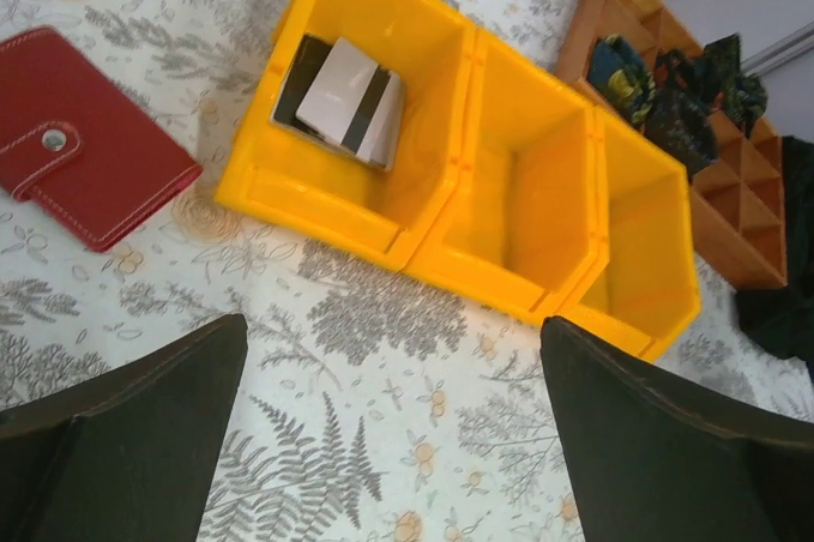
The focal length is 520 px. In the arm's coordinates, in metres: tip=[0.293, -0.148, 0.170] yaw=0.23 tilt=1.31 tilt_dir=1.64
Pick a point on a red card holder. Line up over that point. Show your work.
Red card holder: at (54, 134)
Going straight down, the gripper lands at: (242, 391)
Offset right in the picture ≈ -0.111 m
Offset up in the picture ≈ 0.109 m
Picture right, in the arm's axes = (cos(yaw), sin(yaw)) = (cos(0.23), sin(0.23)) = (0.974, 0.228)
Picture up, in the arm's axes = (-sin(yaw), cos(yaw)) = (-0.228, 0.974)
Move = offset right × picture right + offset up × picture up = -0.111 × (0.974, 0.228) + 0.109 × (-0.228, 0.974) = (-0.133, 0.081) m
Target = tip + move = (0.293, -0.148) + (-0.133, 0.081) = (0.160, -0.067) m
Length of the move = √((-0.133)² + 0.081²) = 0.156 m
Lined up before moving (within 0.02 m)? 0.156 ≥ 0.02, so no
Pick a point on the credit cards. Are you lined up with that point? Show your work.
Credit cards: at (347, 96)
Going straight down, the gripper lands at: (242, 391)
Offset right in the picture ≈ 0.043 m
Offset up in the picture ≈ 0.200 m
Picture right, in the arm's axes = (cos(yaw), sin(yaw)) = (cos(0.23), sin(0.23)) = (0.974, 0.228)
Picture up, in the arm's axes = (-sin(yaw), cos(yaw)) = (-0.228, 0.974)
Move = offset right × picture right + offset up × picture up = 0.043 × (0.974, 0.228) + 0.200 × (-0.228, 0.974) = (-0.004, 0.205) m
Target = tip + move = (0.293, -0.148) + (-0.004, 0.205) = (0.289, 0.057) m
Length of the move = √((-0.004)² + 0.205²) = 0.205 m
Lined up (within 0.02 m)? 0.205 ≥ 0.02, so no
